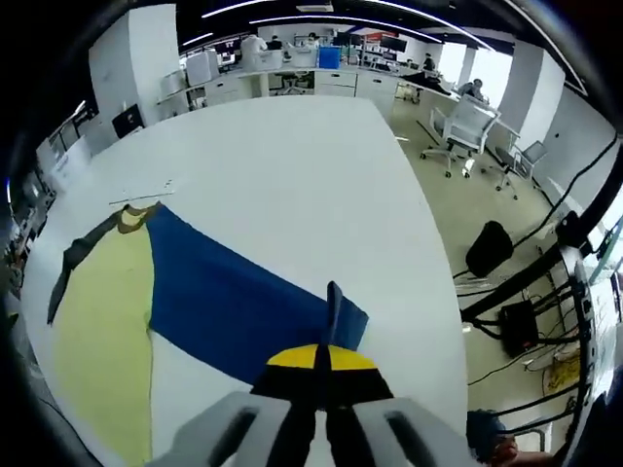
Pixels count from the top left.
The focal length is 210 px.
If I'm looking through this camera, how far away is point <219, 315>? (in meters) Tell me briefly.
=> Along the camera's viewing axis, point <219, 315> is 0.19 m out.
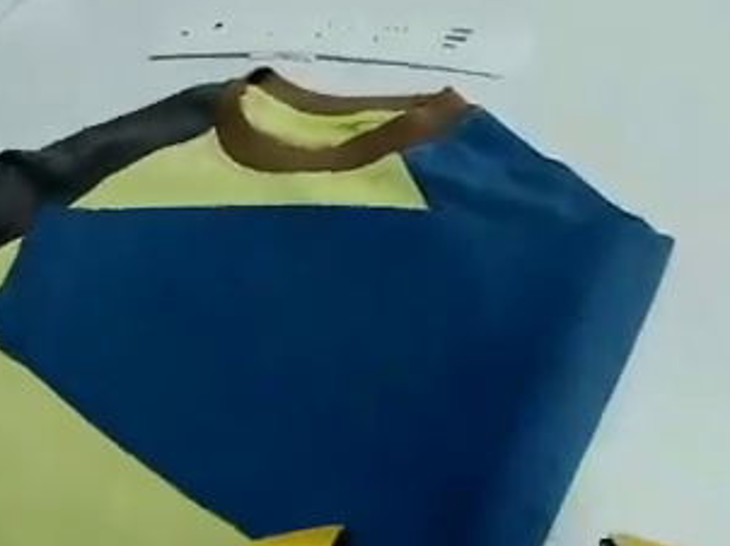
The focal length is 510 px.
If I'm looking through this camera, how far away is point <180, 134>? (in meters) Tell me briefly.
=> Along the camera's viewing axis, point <180, 134> is 0.27 m out.
